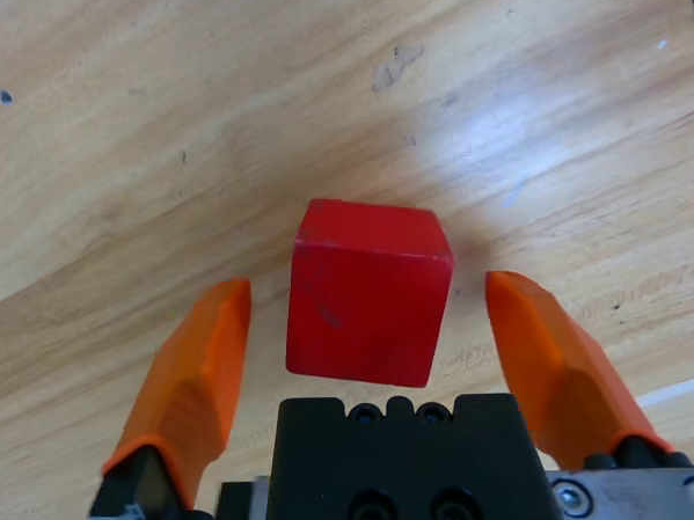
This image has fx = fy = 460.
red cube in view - yes
